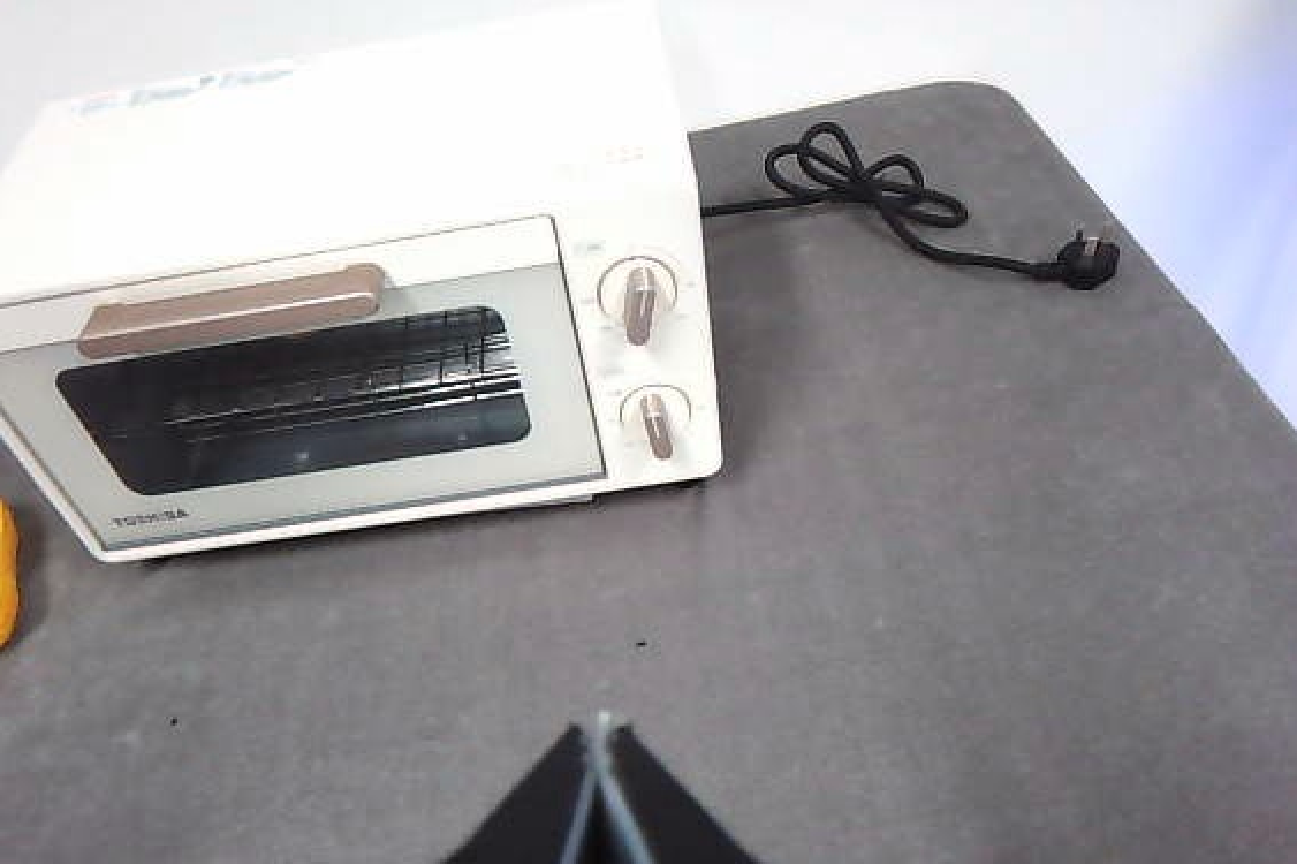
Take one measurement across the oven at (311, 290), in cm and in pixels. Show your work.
Real span ≈ 25.5 cm
Opposite edges: (271, 71), (356, 528)
Span in pixels = sqrt((356 - 271)^2 + (528 - 71)^2) = 465 px
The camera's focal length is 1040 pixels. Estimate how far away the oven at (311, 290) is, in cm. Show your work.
Distance from the camera = focal length * real span / span in pixels = 1040 * 25.5 / 465 = 57.0 cm
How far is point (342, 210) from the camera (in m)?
0.47
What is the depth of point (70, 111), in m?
0.58
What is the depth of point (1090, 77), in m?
0.90
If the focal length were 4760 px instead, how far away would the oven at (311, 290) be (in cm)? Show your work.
Distance from the camera = focal length * real span / span in pixels = 4760 * 25.5 / 465 = 261.0 cm
